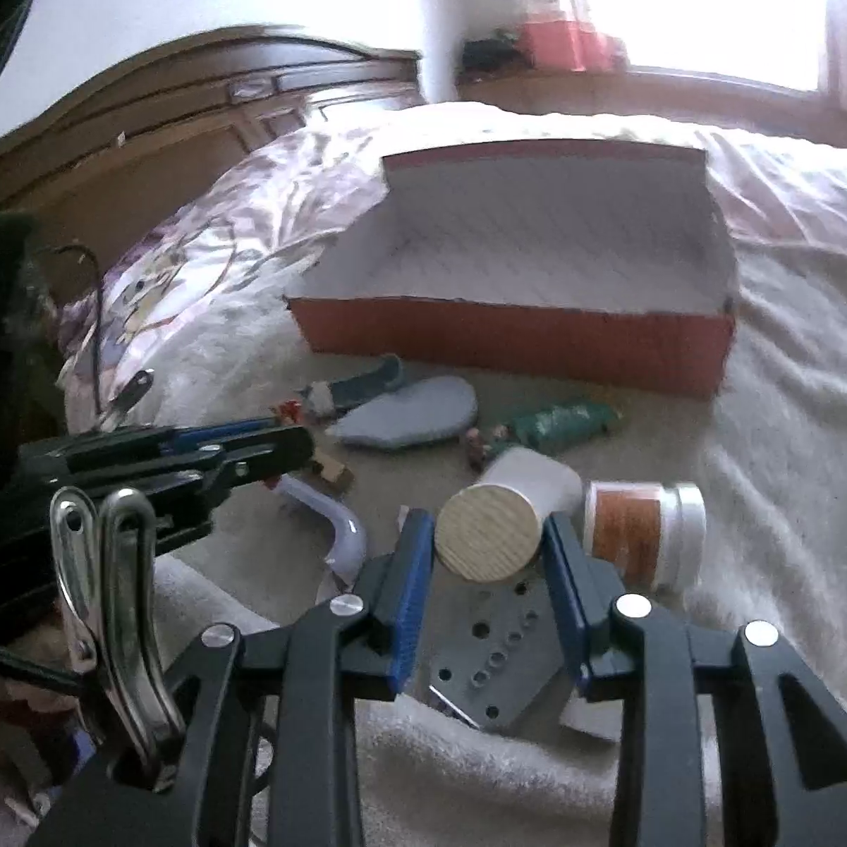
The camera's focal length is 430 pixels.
Q1. Would the orange-labelled jar mostly fit inside a crop of the image's left half?
A1. no

Q2. Would the orange-labelled jar get closer to the centre if the camera's view shifted right?
A2. yes

Q3. If the camera photo were rotated 180 degrees, which side of the lilac handle would the round wooden disc appear on: right or left?
A3. left

Q4. Would a student be correct in claiming the camera is closer to the lilac handle than to the round wooden disc?
A4. no

Q5. Putting the lilac handle into the spot the round wooden disc currently occupies means moving it which way in the image, right or left?
A5. right

